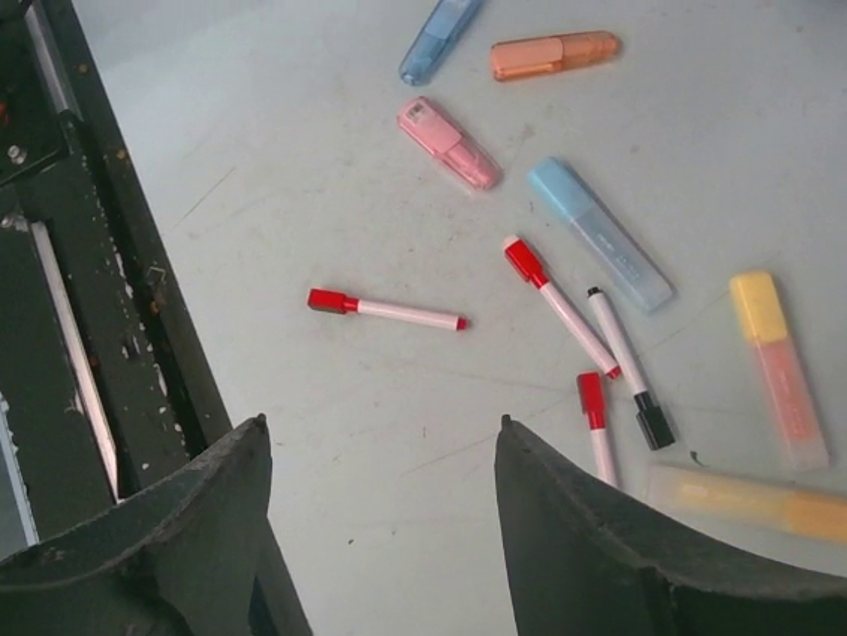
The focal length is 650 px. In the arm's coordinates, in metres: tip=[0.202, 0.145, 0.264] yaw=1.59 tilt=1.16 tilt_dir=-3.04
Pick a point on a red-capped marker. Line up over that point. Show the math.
Red-capped marker: pixel (328, 300)
Where the gripper would land: (461, 493)
Error right in the picture ~ -0.083 m
Error up in the picture ~ 0.126 m
Picture right, in the arm's axes = (cos(yaw), sin(yaw)) = (cos(1.59), sin(1.59)) = (-0.019, 1.000)
Picture up, in the arm's axes = (-sin(yaw), cos(yaw)) = (-1.000, -0.019)
Move = error right * picture right + error up * picture up = -0.083 * (-0.019, 1.000) + 0.126 * (-1.000, -0.019) = (-0.124, -0.085) m
Goal = tip + move = (0.202, 0.145) + (-0.124, -0.085) = (0.078, 0.060) m
Length of the move = sqrt((-0.124)**2 + (-0.085)**2) = 0.150 m
Already lined up (within 0.02 m)? 0.150 >= 0.02, so no
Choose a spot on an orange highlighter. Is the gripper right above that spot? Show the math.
Orange highlighter: pixel (539, 56)
Where the gripper would land: (461, 493)
Error right in the picture ~ 0.065 m
Error up in the picture ~ 0.290 m
Picture right, in the arm's axes = (cos(yaw), sin(yaw)) = (cos(1.59), sin(1.59)) = (-0.019, 1.000)
Picture up, in the arm's axes = (-sin(yaw), cos(yaw)) = (-1.000, -0.019)
Move = error right * picture right + error up * picture up = 0.065 * (-0.019, 1.000) + 0.290 * (-1.000, -0.019) = (-0.291, 0.059) m
Goal = tip + move = (0.202, 0.145) + (-0.291, 0.059) = (-0.089, 0.204) m
Length of the move = sqrt((-0.291)**2 + 0.059**2) = 0.297 m
Lined up (within 0.02 m)? 0.297 >= 0.02, so no
